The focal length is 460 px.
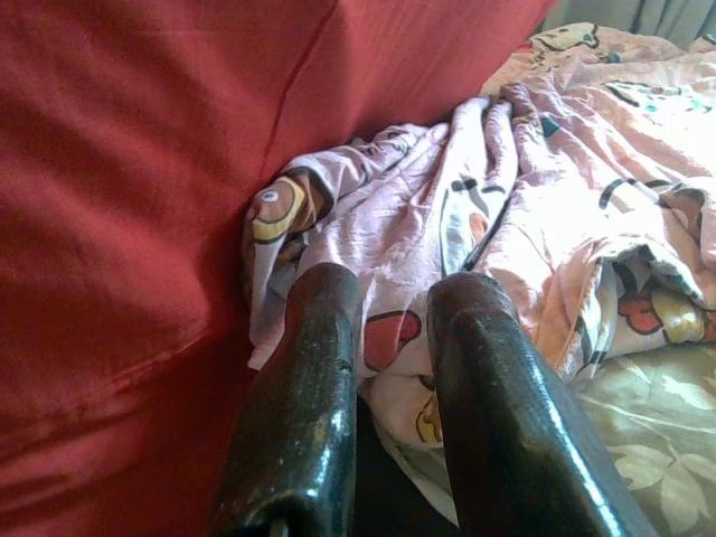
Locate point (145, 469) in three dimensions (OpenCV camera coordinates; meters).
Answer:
(-0.163, 0.155, 0.347)

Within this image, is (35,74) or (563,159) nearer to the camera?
(35,74)

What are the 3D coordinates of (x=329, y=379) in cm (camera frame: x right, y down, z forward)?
(-0.4, 1.5, 6.3)

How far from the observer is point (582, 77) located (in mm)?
899

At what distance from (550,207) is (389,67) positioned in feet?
0.739

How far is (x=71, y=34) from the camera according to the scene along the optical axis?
0.472ft

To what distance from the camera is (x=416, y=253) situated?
0.369 meters

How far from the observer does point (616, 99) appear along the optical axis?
2.779 feet

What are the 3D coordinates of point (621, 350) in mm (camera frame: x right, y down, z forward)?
(219, 68, 368)

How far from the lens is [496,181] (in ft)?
1.549

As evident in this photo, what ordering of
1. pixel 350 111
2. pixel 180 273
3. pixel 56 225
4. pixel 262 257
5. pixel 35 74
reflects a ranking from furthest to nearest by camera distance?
pixel 350 111, pixel 262 257, pixel 180 273, pixel 56 225, pixel 35 74

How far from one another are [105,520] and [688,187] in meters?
0.631

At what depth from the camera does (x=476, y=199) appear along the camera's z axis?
1.436ft

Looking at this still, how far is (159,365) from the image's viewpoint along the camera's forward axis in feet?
0.993

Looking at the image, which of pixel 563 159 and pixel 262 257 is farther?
pixel 563 159

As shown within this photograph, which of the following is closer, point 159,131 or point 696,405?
point 159,131

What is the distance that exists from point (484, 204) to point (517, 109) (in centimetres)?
36.7

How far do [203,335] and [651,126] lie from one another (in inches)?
30.99

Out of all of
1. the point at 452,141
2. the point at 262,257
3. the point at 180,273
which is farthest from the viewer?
the point at 452,141

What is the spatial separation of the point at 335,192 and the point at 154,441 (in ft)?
0.791

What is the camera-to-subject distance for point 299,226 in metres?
0.364

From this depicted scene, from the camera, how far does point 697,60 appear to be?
1.004 metres

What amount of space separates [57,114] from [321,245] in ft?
0.731
